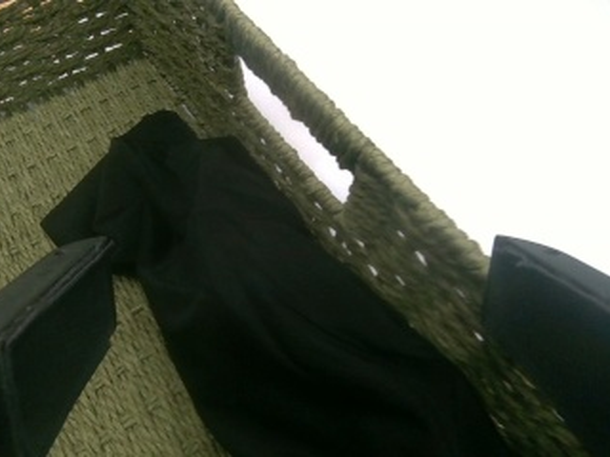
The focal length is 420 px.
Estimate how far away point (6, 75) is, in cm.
27.3
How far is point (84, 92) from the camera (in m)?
0.29
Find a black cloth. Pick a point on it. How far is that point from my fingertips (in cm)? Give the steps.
Where the fingertips would meet: pixel (291, 256), depth ≈ 11.4 cm
Black cloth: pixel (315, 379), depth ≈ 16.6 cm
Ahead = object depth − fingertip depth = 16.6 − 11.4 = 5.2 cm
Right of the fingertips ≈ 1.4 cm
Down from the fingertips ≈ 5.3 cm
Straight-line distance = √(ahead² + right² + down²) = √(5.2² + 1.4² + 5.3²) = 7.6 cm
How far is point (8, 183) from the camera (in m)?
0.26
